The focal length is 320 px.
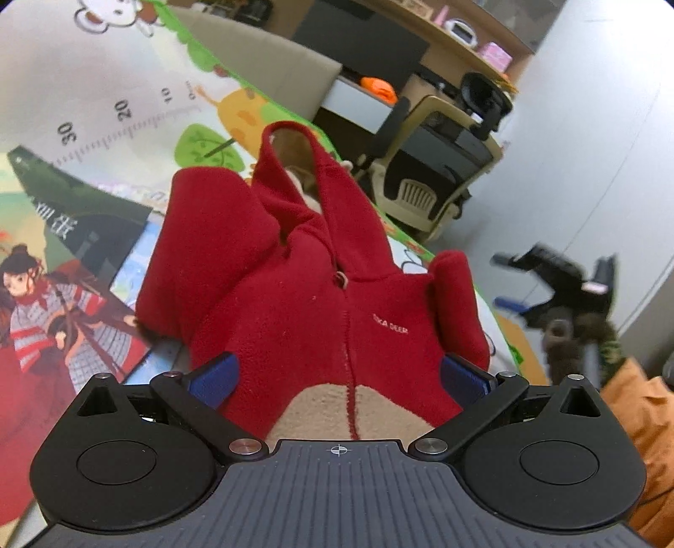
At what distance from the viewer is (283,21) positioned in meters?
1.379

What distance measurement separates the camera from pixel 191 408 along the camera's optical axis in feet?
0.239

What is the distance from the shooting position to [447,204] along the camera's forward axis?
1296 mm

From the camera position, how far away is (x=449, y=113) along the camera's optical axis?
3.100ft

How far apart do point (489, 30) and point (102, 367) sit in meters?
2.314

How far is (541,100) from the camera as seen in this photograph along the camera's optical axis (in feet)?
3.943

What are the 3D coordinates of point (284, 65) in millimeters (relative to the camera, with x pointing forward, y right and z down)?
(1129, -235, -931)

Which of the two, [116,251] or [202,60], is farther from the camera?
[202,60]

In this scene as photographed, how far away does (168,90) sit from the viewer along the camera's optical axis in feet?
1.313

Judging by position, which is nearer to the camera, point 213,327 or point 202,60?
point 213,327

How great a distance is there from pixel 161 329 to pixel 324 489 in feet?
0.611

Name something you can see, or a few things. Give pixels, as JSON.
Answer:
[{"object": "red hoodie", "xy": [294, 295]}]

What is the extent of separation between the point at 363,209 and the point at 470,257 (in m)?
1.175

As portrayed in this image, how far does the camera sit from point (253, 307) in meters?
0.193

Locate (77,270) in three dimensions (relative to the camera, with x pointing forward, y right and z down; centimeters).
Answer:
(18.5, -20.6, -0.7)

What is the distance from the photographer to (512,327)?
60.8 cm

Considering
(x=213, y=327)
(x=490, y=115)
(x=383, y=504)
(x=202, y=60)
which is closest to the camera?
(x=383, y=504)

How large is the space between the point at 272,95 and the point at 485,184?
1153 millimetres
